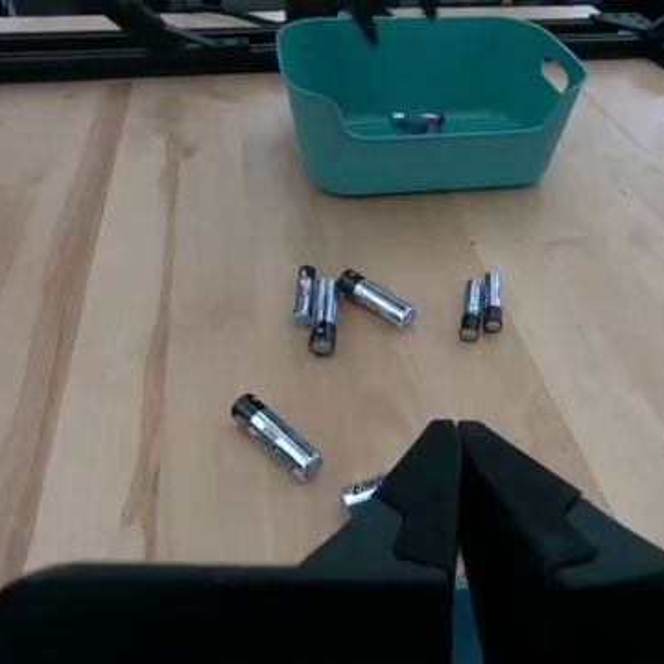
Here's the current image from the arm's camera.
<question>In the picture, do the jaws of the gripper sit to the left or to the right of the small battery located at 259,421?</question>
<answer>Right.</answer>
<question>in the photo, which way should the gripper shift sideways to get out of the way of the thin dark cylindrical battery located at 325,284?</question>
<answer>Right.</answer>
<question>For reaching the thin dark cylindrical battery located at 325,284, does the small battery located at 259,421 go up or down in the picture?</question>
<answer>Up.</answer>
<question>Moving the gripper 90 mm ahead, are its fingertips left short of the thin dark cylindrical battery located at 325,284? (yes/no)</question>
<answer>Yes.</answer>
